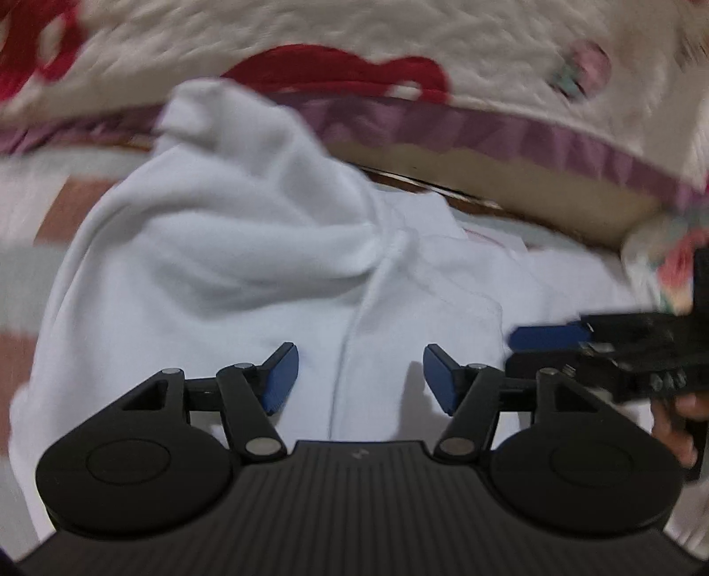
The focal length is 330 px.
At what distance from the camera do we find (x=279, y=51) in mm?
203

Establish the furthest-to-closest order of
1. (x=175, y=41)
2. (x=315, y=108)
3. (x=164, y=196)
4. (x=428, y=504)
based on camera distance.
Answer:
(x=315, y=108) → (x=175, y=41) → (x=164, y=196) → (x=428, y=504)

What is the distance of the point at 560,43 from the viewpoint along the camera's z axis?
224 mm

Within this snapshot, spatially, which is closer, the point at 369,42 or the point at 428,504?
the point at 428,504

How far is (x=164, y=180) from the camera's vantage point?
137 mm

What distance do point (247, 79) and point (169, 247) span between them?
0.156m

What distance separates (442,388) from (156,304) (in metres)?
0.135

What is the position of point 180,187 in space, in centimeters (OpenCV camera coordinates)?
(-8.5, -4.2, 14.0)

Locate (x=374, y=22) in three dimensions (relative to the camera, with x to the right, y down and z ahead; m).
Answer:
(0.013, -0.192, 0.200)

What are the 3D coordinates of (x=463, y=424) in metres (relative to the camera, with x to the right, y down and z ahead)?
(0.024, 0.034, 0.067)

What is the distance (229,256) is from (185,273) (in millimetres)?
24

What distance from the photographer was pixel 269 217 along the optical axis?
0.169 m

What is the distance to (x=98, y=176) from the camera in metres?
0.205

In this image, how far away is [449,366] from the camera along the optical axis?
0.361 ft

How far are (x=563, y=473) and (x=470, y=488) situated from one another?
2.0cm

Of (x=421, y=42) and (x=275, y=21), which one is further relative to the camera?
(x=421, y=42)

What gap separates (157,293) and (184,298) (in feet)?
0.047

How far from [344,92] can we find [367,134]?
0.049 metres

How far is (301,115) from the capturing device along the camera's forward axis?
254 mm

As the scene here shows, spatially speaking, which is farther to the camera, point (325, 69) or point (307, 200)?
point (325, 69)

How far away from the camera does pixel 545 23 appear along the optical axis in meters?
0.208

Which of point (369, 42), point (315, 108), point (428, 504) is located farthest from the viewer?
point (315, 108)

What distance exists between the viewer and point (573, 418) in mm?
61
